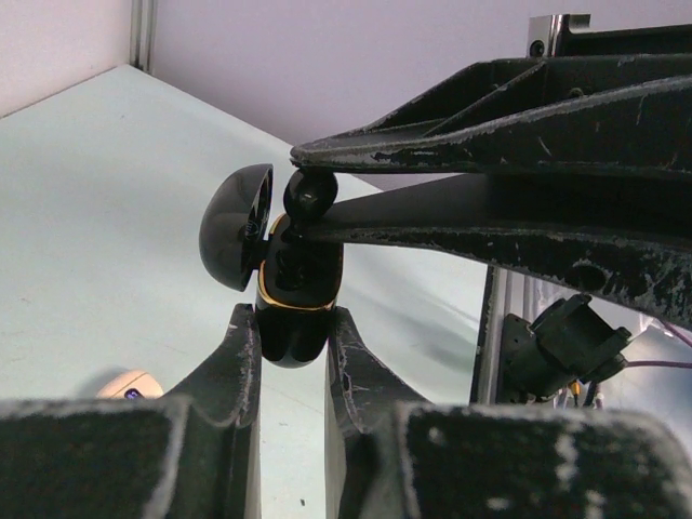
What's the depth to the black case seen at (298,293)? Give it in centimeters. About 12.3cm.
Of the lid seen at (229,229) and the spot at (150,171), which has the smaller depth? The lid seen at (229,229).
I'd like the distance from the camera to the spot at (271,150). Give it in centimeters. About 75.5cm.
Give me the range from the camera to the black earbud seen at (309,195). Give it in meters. About 0.133m.
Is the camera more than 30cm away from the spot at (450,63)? Yes.
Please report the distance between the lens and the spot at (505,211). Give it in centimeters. About 12.5cm.
